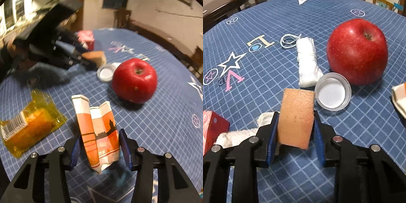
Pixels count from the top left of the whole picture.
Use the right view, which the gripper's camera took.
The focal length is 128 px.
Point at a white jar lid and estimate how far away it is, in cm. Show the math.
Position in the image: (332, 91)
Endpoints: (327, 110), (338, 74)
Apparent span = sqrt((338 - 327)^2 + (110 - 74)^2) = 38 px
True span: about 4.1 cm
Depth = focal length * true span / apparent span = 128 * 4.1 / 38 = 13.8 cm
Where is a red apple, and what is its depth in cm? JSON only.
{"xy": [357, 54], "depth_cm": 11.0}
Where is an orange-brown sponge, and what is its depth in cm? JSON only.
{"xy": [296, 116], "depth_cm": 10.0}
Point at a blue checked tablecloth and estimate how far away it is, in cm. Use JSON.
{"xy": [258, 73], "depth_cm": 18.3}
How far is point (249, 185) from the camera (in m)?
0.04
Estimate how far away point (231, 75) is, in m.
0.19
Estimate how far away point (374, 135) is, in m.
0.11
